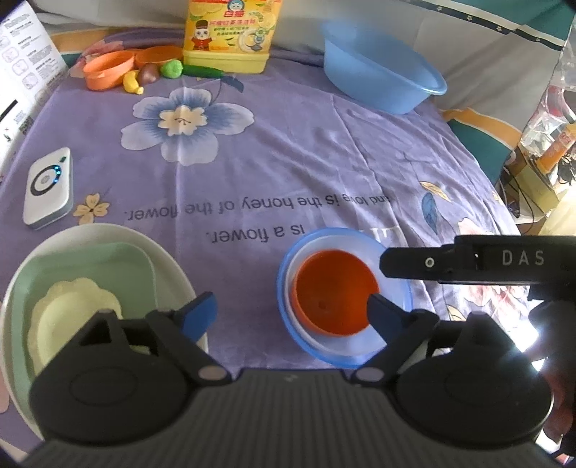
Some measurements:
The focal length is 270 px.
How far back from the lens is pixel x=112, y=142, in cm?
25.2

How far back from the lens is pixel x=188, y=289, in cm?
17.0

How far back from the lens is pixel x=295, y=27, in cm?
43.9

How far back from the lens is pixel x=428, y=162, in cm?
38.2

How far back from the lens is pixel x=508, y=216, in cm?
39.0

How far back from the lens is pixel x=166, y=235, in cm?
21.0

